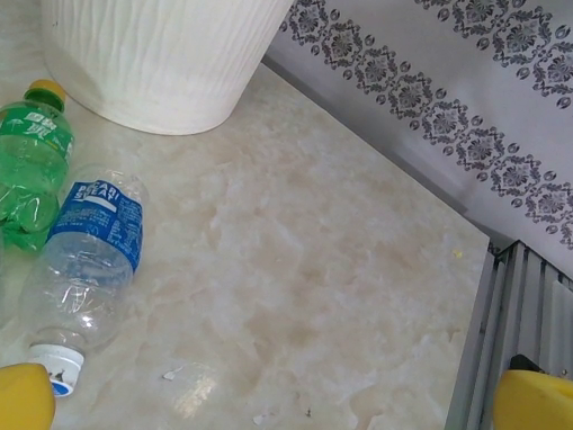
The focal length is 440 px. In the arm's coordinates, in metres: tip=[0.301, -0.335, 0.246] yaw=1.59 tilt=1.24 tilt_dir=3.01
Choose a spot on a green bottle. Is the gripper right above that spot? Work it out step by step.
Green bottle: pixel (24, 163)
Going straight down, the gripper lands: below the picture
Offset right in the picture ≈ -0.116 m
Offset up in the picture ≈ 0.201 m
Picture right, in the arm's axes = (cos(yaw), sin(yaw)) = (cos(1.59), sin(1.59)) = (-0.019, 1.000)
Picture up, in the arm's axes = (-sin(yaw), cos(yaw)) = (-1.000, -0.019)
Move = offset right * picture right + offset up * picture up = -0.116 * (-0.019, 1.000) + 0.201 * (-1.000, -0.019) = (-0.199, -0.120) m
New position = tip + move = (0.301, -0.335) + (-0.199, -0.120) = (0.102, -0.455) m
Length of the move = sqrt((-0.199)^2 + (-0.120)^2) = 0.232 m
Lined up (within 0.02 m)? 0.232 >= 0.02, so no
